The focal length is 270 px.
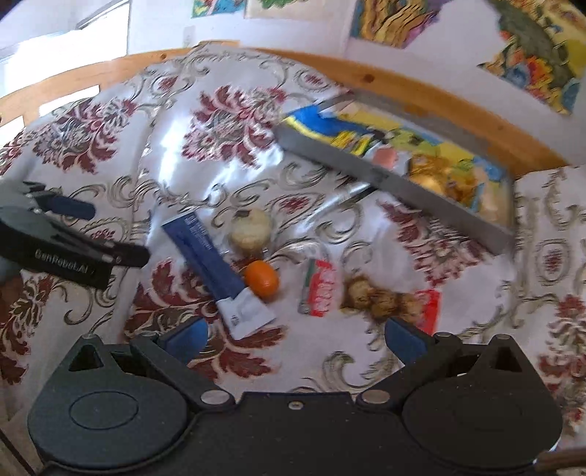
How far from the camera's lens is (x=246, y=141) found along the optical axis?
0.375 metres

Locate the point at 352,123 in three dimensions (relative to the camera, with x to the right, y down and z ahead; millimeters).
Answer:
(103, -238, 460)

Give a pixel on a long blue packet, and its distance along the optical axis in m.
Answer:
(208, 256), 0.274 m

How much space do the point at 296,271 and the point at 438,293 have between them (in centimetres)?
15.3

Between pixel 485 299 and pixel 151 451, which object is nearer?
pixel 151 451

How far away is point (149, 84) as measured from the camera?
37.7 cm

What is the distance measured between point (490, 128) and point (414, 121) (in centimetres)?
15.5

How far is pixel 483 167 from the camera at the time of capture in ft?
1.318

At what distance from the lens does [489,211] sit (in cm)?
26.6

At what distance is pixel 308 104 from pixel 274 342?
1.251ft

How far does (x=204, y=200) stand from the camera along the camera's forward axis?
32.9cm

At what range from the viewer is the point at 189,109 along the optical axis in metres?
0.351

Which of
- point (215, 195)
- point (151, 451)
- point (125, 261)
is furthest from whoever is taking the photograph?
point (215, 195)

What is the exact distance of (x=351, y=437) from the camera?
0.135 feet

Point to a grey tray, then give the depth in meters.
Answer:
(385, 175), 0.308 meters

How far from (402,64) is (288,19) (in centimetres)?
30.9

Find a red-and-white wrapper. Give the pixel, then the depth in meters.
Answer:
(319, 287), 0.276 meters

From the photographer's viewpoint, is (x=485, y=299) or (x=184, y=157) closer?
(x=485, y=299)

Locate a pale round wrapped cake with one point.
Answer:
(251, 230)

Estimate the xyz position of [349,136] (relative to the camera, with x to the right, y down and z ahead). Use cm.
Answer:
(8.3, -18.2, 39.8)

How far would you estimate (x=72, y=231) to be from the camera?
124mm
